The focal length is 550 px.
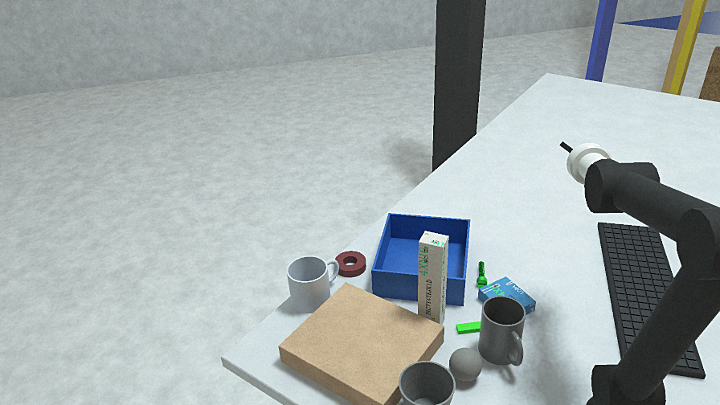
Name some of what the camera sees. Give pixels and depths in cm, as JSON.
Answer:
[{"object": "bolt", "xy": [481, 277], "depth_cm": 115.6}, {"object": "mug", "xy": [501, 337], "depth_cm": 95.3}, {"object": "box", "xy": [432, 276], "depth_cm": 99.6}]

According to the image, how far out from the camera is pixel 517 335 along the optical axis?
93.5 centimetres

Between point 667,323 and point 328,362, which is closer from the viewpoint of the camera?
point 667,323

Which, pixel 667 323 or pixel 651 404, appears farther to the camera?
pixel 651 404

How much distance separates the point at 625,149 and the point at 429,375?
3.517 feet

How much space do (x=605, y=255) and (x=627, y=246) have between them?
6.1 cm

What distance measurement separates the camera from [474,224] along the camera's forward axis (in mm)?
1353

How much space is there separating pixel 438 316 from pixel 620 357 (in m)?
0.33

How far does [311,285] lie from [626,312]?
610 mm

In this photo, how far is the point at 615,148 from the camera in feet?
5.38

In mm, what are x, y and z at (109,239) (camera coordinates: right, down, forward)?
(-1111, 166, 2448)

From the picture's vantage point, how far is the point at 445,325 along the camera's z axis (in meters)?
1.08

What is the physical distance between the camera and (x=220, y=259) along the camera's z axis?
2294 millimetres

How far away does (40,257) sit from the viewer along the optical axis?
7.754 ft

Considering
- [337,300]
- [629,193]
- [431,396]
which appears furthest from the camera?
[337,300]

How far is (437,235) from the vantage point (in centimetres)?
97.9

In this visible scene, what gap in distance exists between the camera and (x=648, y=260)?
3.883 feet

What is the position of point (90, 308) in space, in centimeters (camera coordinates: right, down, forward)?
(-101.8, 39.9, 208.3)
